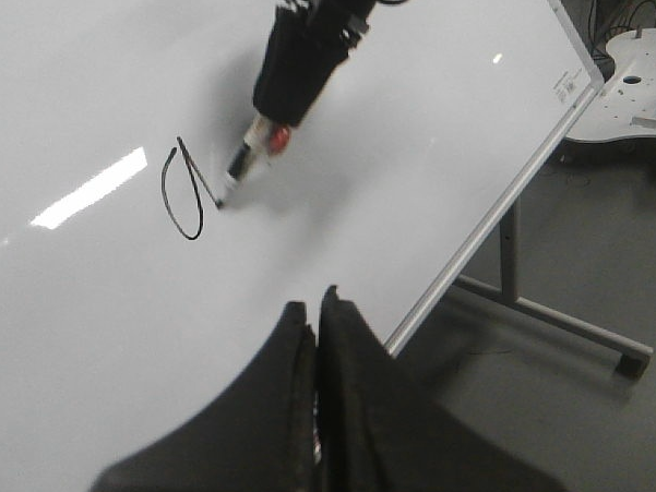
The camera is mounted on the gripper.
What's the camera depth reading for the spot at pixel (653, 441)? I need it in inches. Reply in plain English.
The camera is separated from the spot at pixel (653, 441) by 42.1 in.
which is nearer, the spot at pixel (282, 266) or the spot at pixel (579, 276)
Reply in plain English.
Of the spot at pixel (282, 266) and the spot at pixel (579, 276), the lower depth value goes to the spot at pixel (282, 266).
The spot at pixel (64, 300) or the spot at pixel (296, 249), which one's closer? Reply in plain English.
Checking the spot at pixel (296, 249) against the spot at pixel (64, 300), the one with less depth is the spot at pixel (64, 300).
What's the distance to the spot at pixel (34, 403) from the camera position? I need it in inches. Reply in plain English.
The distance from the camera to the spot at pixel (34, 403) is 13.7 in.
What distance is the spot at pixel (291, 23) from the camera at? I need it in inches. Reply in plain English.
In camera coordinates, the spot at pixel (291, 23) has a depth of 13.5 in.
